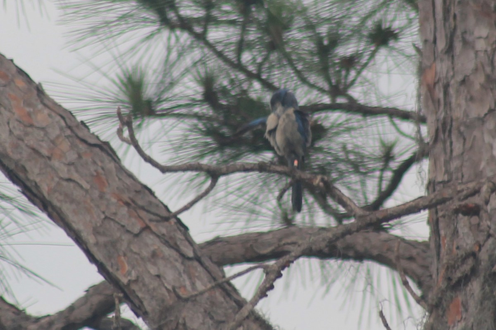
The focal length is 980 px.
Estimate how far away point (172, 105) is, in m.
2.201
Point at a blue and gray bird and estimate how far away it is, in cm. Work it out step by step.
Position in the image: (287, 134)
Edges: (278, 90), (300, 210)
Size in the image = sqrt((300 - 278)^2 + (210 - 90)^2) = 122 px
True size ≈ 28.9 cm
Distance = focal length * true size / size in the image = 980 * 28.9 / 122 = 232.1 cm
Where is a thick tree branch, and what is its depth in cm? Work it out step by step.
Position in the image: (332, 250)
Edges: (201, 244), (429, 256)
Size in the image = sqrt((429 - 201)^2 + (256 - 244)^2) = 228 px
True size ≈ 47.1 cm
Distance = focal length * true size / size in the image = 980 * 47.1 / 228 = 202.4 cm
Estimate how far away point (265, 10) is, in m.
2.195
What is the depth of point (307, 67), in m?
2.229
